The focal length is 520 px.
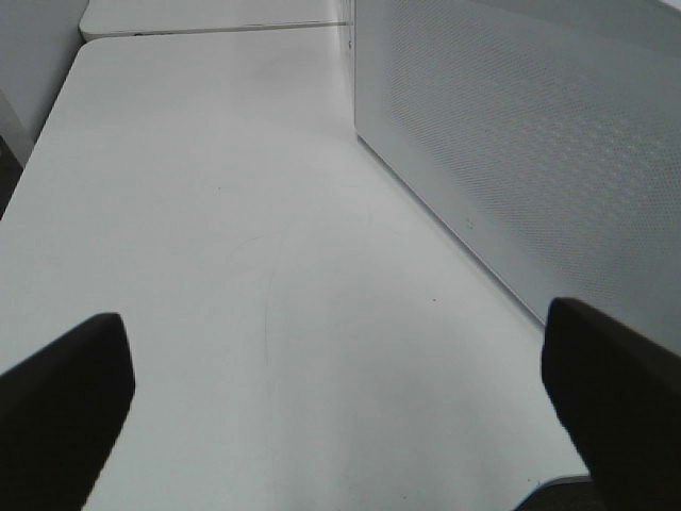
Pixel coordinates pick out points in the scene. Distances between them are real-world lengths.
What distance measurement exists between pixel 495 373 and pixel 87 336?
334 mm

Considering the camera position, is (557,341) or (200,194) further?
(200,194)

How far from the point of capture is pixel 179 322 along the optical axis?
0.42 metres

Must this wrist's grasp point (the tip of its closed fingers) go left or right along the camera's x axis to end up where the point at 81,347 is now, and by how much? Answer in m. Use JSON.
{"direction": "left", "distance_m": 0.048}

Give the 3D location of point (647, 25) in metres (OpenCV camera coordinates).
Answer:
(0.137, -0.092, 0.234)

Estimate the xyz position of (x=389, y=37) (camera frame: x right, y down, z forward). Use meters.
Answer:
(0.041, -0.156, 0.424)

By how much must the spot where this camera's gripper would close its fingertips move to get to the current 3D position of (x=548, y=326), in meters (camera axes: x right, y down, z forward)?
(0.048, -0.010, 0.000)

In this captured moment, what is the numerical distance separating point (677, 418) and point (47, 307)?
453 millimetres

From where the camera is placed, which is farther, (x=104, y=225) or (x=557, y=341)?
(x=104, y=225)

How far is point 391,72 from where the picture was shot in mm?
442

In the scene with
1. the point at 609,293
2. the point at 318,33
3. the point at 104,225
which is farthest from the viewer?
the point at 318,33

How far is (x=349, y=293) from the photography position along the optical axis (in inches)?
16.93

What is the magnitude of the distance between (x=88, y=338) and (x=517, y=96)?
291 millimetres

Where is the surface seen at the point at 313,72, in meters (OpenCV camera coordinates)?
(-0.030, -0.191, 0.632)

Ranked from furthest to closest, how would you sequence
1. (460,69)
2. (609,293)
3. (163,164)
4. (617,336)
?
(163,164) → (460,69) → (609,293) → (617,336)

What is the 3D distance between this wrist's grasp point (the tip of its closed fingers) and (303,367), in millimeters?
278

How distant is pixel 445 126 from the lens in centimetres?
40.2

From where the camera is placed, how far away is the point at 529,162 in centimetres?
33.8

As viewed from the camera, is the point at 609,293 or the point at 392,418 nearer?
the point at 609,293

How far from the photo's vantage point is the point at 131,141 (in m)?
0.56

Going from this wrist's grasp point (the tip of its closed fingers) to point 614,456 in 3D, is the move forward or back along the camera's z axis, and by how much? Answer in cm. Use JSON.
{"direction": "back", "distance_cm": 2.2}

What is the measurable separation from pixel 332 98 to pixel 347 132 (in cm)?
6.2

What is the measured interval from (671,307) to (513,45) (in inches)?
6.69

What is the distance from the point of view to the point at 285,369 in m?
0.39

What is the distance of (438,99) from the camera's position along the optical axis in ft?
1.30

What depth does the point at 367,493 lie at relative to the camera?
1.094 feet

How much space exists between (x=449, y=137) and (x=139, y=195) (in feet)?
0.98
